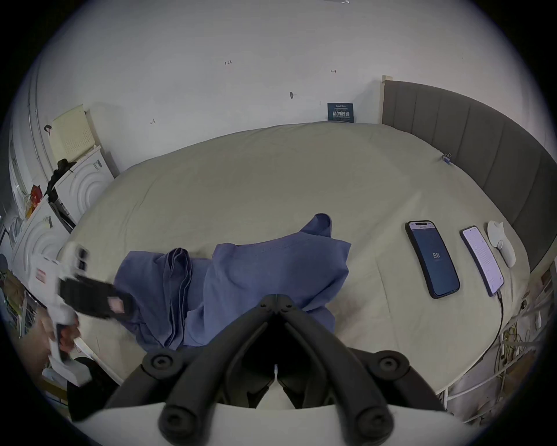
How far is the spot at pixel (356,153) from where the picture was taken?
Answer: ~45.3 centimeters
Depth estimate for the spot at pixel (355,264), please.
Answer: ~21.8 centimeters
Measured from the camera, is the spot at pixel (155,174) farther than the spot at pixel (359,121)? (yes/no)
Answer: no
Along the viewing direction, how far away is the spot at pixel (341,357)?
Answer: ~4.6 centimeters
